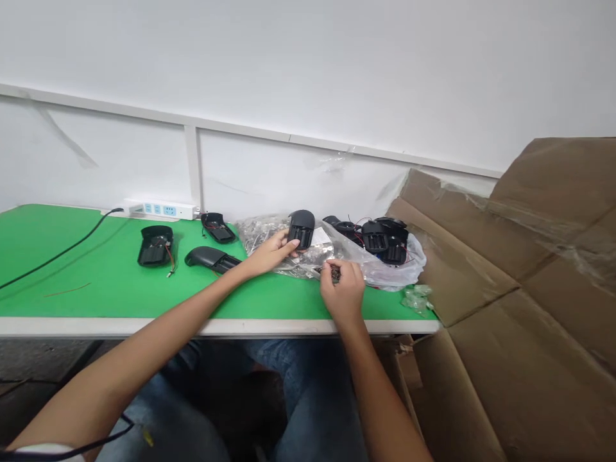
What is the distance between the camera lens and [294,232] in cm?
45.1

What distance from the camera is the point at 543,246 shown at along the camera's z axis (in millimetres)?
286

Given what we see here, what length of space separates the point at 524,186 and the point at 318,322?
1.358ft

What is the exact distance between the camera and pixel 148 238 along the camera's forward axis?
44.6 centimetres

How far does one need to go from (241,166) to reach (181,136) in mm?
152

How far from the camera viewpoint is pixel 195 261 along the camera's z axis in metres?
0.408

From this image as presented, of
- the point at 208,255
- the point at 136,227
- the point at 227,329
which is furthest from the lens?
the point at 136,227

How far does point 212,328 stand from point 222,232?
29.6 centimetres

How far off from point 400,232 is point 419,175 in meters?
0.203

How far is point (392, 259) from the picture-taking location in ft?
1.607

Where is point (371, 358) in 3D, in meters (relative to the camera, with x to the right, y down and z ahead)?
(0.096, 0.262, 0.323)

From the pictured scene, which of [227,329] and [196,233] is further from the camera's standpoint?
[196,233]

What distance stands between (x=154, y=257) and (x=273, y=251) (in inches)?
9.55

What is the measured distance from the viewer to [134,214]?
54.3 cm

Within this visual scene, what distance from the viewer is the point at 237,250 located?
1.699 ft

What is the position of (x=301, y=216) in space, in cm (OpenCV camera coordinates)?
(-1.7, -4.5, 46.5)

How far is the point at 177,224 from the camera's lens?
549 mm

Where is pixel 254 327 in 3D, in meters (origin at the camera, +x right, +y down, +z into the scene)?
(-0.092, 0.218, 0.335)

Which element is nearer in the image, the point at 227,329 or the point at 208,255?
the point at 227,329

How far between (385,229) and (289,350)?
496mm

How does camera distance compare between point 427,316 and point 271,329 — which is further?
point 427,316

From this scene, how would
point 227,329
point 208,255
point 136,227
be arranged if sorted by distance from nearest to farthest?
point 227,329 < point 208,255 < point 136,227

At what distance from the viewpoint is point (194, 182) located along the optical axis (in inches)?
20.64
